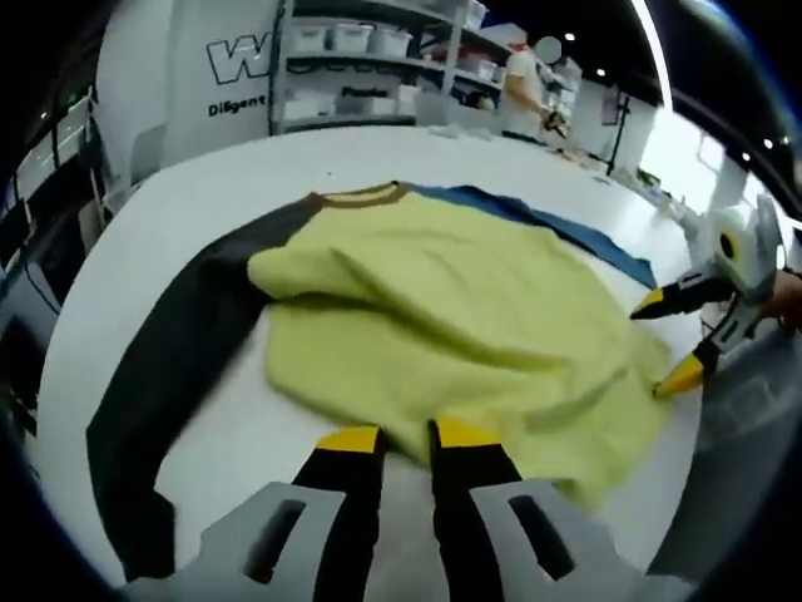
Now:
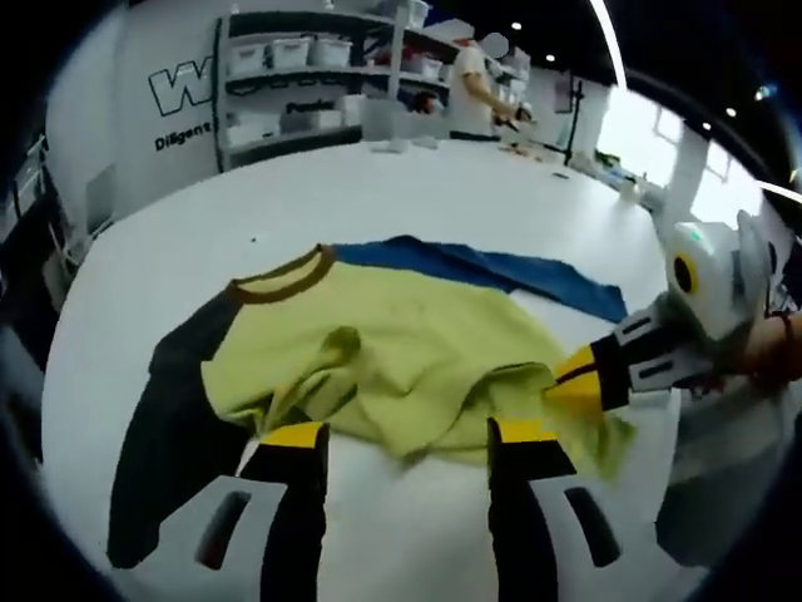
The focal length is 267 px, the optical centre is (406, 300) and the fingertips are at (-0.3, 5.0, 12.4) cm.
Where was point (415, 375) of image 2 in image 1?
[474, 280]
